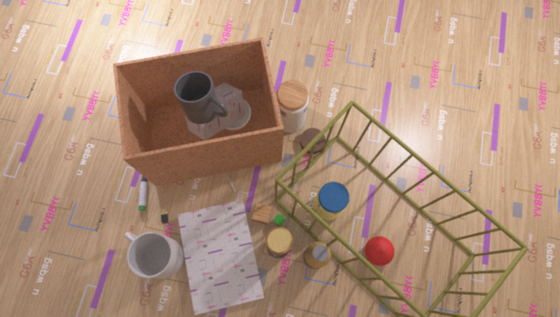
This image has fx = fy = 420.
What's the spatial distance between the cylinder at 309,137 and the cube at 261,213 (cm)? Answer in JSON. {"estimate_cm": 21.5}
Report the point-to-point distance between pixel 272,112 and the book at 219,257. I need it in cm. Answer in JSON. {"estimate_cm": 33.5}
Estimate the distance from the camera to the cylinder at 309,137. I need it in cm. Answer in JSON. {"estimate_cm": 99.4}
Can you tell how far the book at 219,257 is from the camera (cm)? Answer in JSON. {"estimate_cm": 91.6}
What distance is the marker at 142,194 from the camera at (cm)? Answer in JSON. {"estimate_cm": 95.7}
